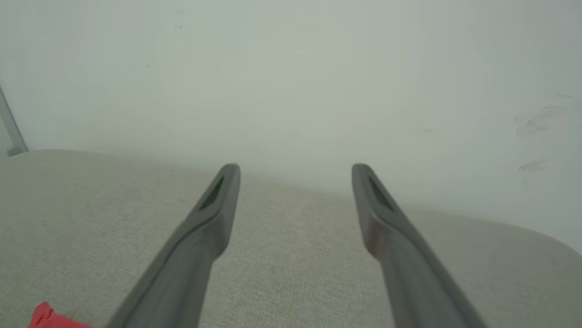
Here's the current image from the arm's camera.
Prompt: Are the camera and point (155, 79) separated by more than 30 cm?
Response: Yes.

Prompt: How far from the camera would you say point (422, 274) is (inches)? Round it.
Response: 3 in.

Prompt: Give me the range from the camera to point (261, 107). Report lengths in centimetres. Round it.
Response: 66 cm.

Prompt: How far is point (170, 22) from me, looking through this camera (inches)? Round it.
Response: 25 in.

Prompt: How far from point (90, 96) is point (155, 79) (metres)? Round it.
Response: 0.24 m.

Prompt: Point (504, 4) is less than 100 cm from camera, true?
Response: Yes.

